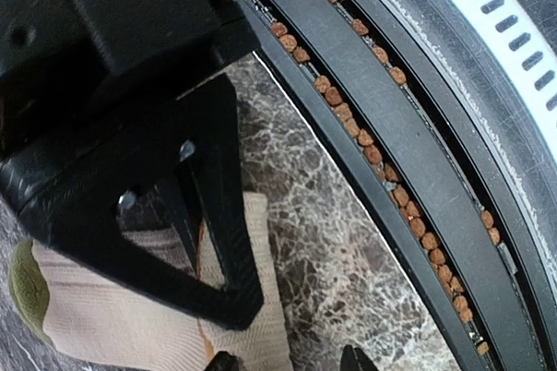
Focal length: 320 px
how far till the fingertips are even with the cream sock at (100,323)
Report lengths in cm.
3.3 cm.
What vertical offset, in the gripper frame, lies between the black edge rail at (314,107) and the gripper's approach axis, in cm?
Up: 6.9 cm.
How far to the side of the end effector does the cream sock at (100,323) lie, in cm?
Left: 9.5 cm.
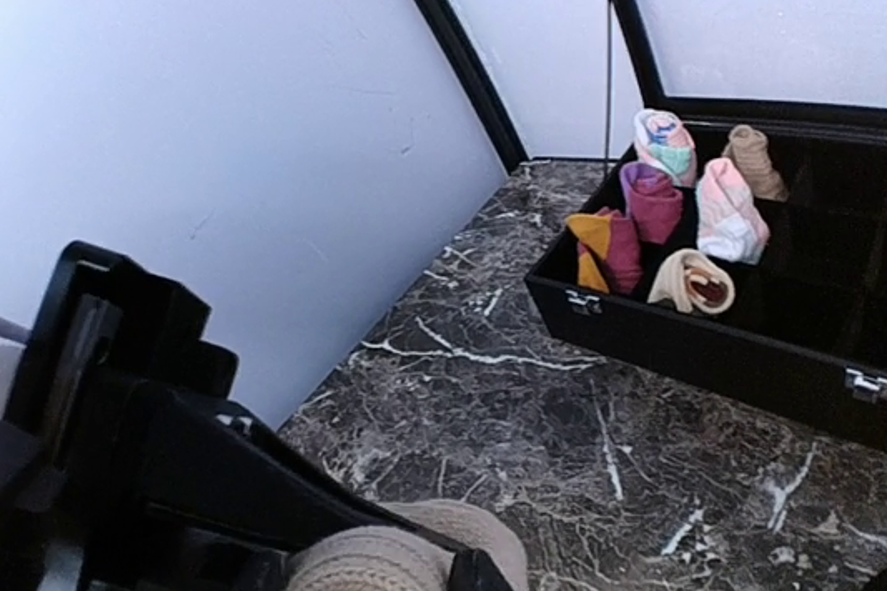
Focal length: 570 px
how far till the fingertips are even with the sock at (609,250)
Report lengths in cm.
35.2 cm.
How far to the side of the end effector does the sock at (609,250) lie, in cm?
Right: 19.9 cm.
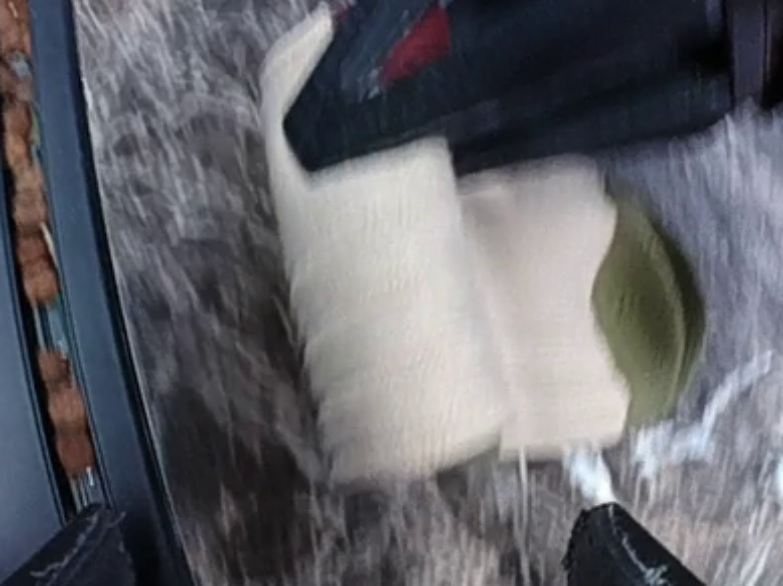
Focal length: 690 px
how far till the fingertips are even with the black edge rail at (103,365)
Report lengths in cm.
3.3 cm.
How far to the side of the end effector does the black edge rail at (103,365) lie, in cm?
Left: 4.7 cm.
